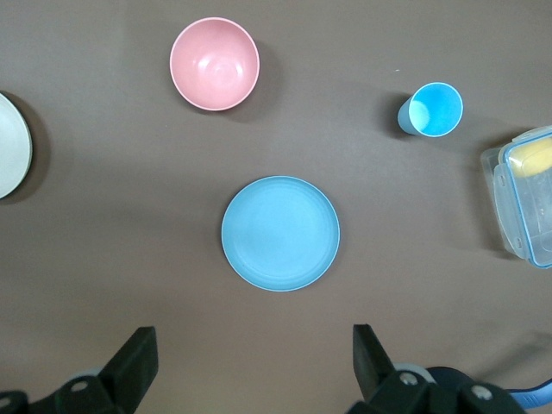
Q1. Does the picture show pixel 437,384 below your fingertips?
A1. yep

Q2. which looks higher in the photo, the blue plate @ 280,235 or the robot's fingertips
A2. the blue plate @ 280,235

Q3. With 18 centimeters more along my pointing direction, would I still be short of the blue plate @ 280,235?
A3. yep

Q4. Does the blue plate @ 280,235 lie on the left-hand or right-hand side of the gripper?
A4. right

